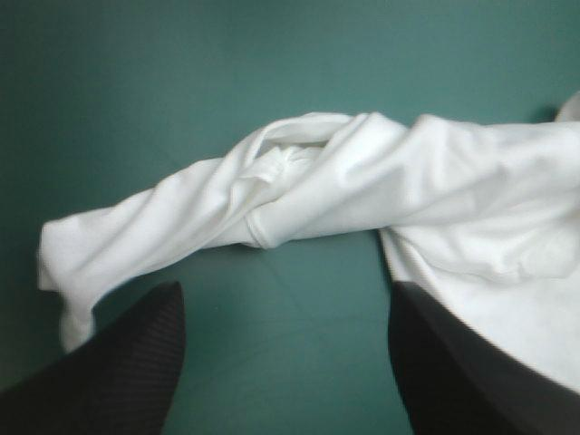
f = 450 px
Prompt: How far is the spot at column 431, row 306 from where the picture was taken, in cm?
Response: Approximately 10.0 cm

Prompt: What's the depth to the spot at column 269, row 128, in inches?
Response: Approximately 8.7 in

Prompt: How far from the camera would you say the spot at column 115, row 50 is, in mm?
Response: Approximately 235 mm

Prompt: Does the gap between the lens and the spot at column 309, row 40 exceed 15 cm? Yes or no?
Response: Yes

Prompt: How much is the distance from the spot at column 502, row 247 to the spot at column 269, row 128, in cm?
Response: Approximately 16.6 cm

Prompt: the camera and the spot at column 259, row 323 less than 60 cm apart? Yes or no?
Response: Yes

